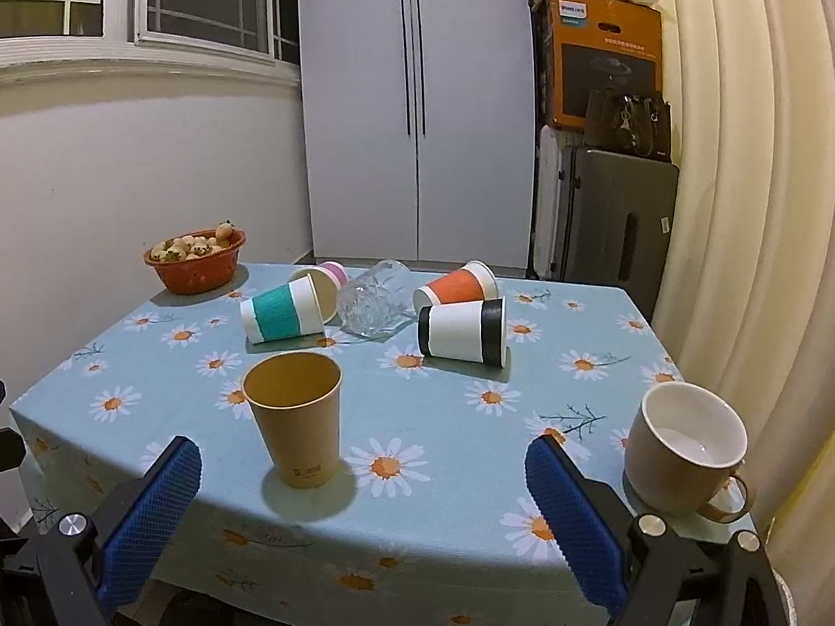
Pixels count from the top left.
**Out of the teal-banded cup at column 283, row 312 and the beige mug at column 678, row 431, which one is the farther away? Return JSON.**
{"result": "teal-banded cup"}

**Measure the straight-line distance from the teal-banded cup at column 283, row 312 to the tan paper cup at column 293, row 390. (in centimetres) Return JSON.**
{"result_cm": 17.3}

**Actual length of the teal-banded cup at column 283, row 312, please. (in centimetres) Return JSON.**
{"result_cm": 9.1}

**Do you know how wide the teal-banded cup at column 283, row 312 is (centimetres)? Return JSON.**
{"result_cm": 6.1}

